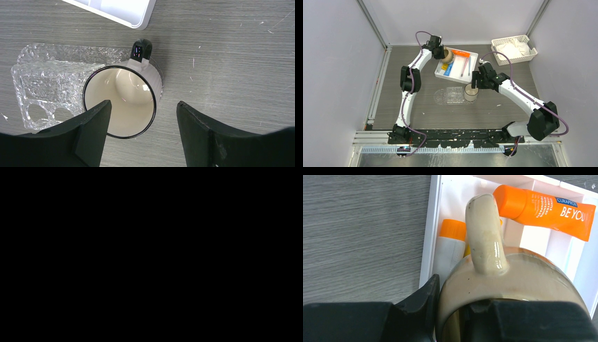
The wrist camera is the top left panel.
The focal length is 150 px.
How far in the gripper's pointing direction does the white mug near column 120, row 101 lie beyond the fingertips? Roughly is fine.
Approximately 0.06m
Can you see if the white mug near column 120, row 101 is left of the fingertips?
Yes
